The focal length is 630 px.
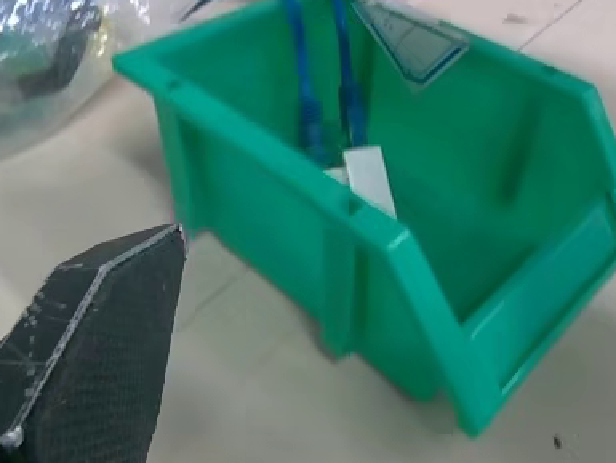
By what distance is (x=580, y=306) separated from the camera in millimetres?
199

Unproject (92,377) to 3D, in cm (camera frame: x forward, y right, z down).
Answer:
(6.9, -2.3, 1.5)

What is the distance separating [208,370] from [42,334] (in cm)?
16.3

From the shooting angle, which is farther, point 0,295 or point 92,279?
point 0,295

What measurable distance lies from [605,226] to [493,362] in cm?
7.0

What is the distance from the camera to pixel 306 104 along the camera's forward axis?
27.7cm

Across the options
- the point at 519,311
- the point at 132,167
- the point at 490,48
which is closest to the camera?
the point at 519,311

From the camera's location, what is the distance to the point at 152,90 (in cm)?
22.2

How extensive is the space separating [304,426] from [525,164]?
12.9 centimetres

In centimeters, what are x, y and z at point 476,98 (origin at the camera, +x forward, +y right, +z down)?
(24.6, 6.7, -5.3)

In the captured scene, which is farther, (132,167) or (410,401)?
(132,167)

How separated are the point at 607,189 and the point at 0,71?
9.94 inches

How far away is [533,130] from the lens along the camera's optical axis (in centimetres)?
23.4

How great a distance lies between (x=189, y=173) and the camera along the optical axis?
0.797 feet

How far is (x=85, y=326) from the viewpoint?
0.068 metres

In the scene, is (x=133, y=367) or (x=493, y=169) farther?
(x=493, y=169)

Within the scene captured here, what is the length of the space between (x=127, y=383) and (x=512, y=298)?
5.23 inches

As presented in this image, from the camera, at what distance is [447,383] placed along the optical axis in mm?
172

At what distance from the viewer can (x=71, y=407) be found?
65mm

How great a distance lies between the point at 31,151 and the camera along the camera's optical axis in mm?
306

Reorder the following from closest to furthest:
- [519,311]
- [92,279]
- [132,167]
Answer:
[92,279], [519,311], [132,167]

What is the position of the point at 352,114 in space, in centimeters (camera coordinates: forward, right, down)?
(28.0, 2.0, -5.2)

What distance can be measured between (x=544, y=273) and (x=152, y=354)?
0.140 metres
